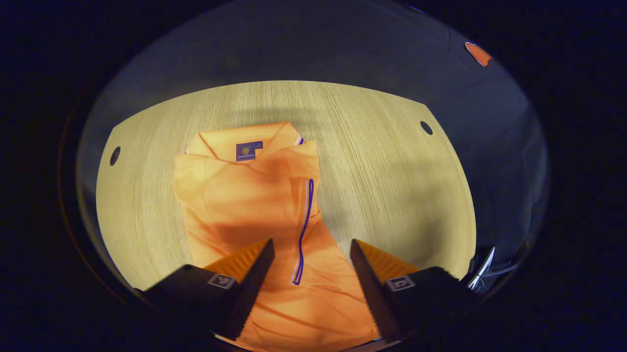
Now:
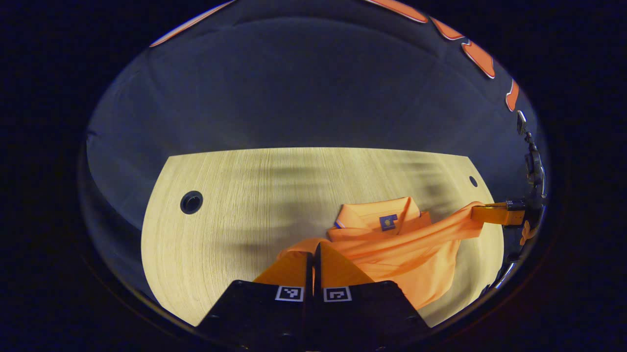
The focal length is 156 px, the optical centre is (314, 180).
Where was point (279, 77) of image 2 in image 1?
out of view
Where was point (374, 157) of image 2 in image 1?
[265, 84]
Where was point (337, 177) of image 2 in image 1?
[215, 105]
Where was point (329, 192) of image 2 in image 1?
[203, 118]
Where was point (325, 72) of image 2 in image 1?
out of view
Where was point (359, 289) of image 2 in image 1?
on the gripper
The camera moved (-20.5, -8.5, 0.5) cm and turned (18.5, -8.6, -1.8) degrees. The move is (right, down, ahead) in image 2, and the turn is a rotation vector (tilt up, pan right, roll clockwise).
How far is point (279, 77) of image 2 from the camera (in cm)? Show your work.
Same point in image 1: out of view, so can't triangulate
Depth ≈ 18.9 cm
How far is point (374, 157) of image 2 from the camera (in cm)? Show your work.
Same point in image 1: (265, 84)
Lens distortion: too large to triangulate
Depth ≈ 35.7 cm
